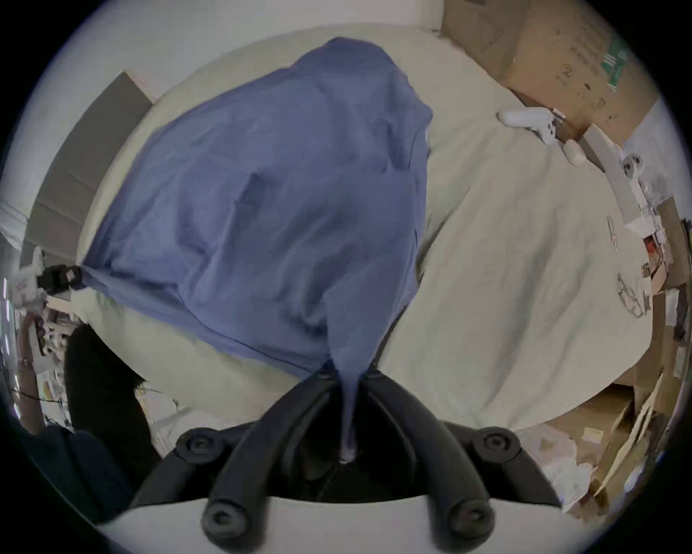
Q: I want to know how far the point at column 457, row 130 is from the camera. Reply in plain English.
A: Around 18 cm.
Q: Based on this photo, what's the distance between the point at column 491, row 150 and the point at column 457, row 130? Reply in plain English.
A: Just about 5 cm.
Q: Along the viewing direction, how far away is the point at column 424, row 253? Reply in plain English.
A: 16 cm from the camera.
